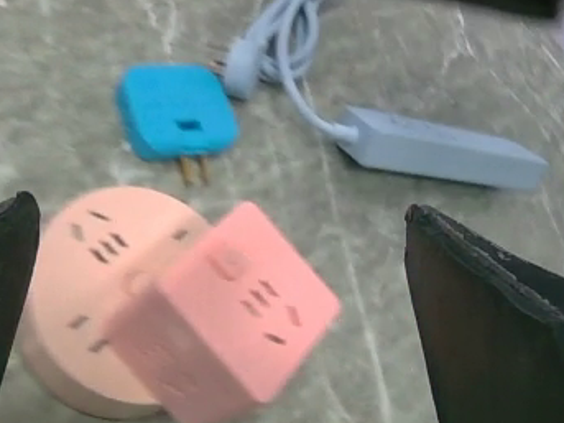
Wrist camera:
Input: Does the pink cube at [222, 328] stay within the width that fits between gripper fingers opened to 10 cm?
(A) No (B) Yes
Output: (B)
Input: In the photo, is the plug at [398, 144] right or left of the pink cube at [222, 328]?
(A) right (B) left
Output: (A)
Input: Measured from the pink cube at [222, 328], is the plug up or down in the camera frame?
(A) down (B) up
Output: (B)
Input: From the camera's viewpoint, does the plug sit closer or farther than the pink cube at [222, 328]?
(A) closer (B) farther
Output: (B)
